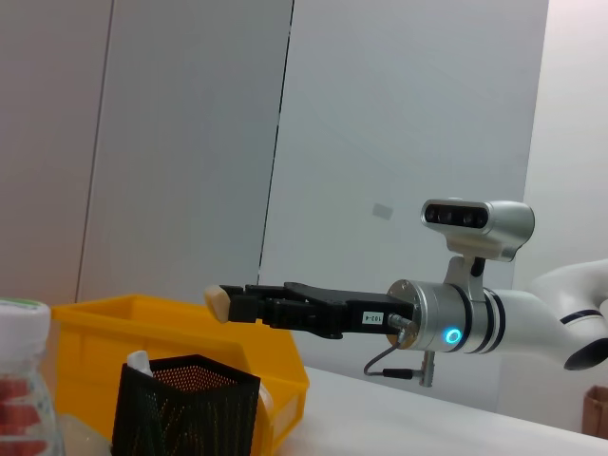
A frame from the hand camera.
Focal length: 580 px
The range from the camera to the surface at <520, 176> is 84.8 cm.
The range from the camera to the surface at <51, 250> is 57.9 cm.
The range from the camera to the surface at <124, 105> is 64.7 cm.
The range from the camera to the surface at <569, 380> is 255.1 cm.
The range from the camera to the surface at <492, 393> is 85.5 cm.
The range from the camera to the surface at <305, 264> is 95.8 cm.
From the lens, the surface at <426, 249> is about 89.1 cm away.
